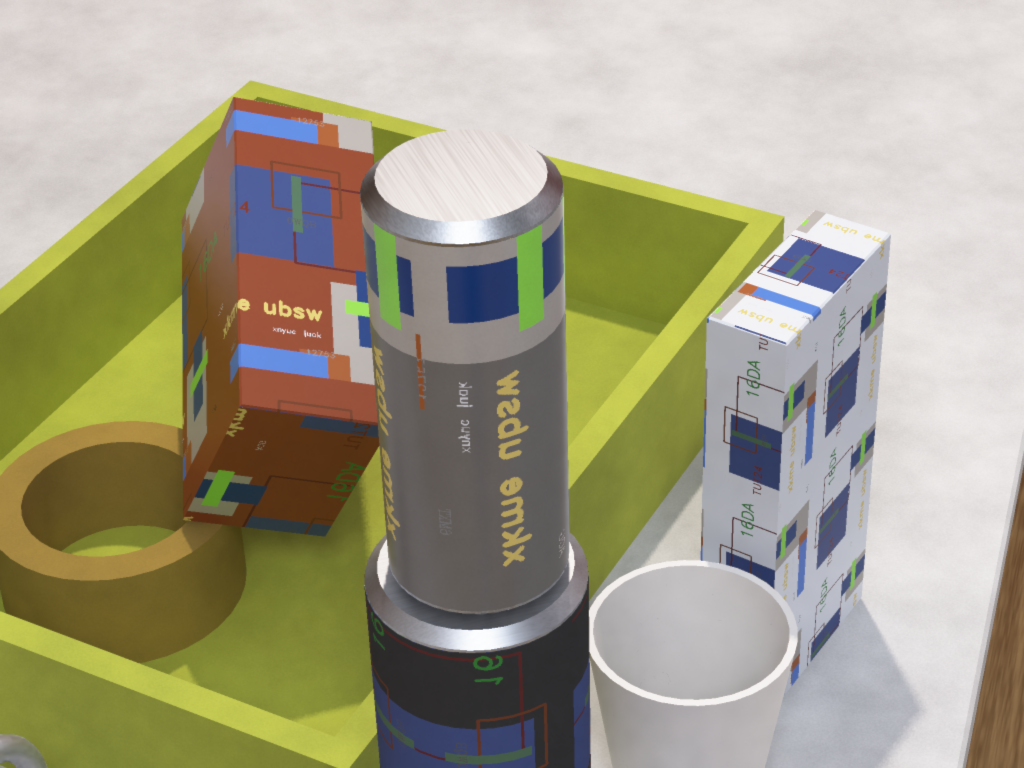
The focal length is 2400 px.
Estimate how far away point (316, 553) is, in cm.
105.9
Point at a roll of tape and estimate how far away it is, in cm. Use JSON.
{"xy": [121, 589], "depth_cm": 98.1}
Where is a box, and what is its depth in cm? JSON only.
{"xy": [797, 421], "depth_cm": 89.6}
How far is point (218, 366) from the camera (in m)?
0.973
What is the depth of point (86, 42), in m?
1.442
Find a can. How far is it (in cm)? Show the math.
Position in the image: (470, 367)
Endpoints: (460, 130), (469, 613)
Size in pixels = sqrt((469 - 460)**2 + (613 - 130)**2) = 483 px
Real size ~ 13.8 cm
Distance = focal length * real size / size in pixels = 2400 * 13.8 / 483 = 68.6 cm
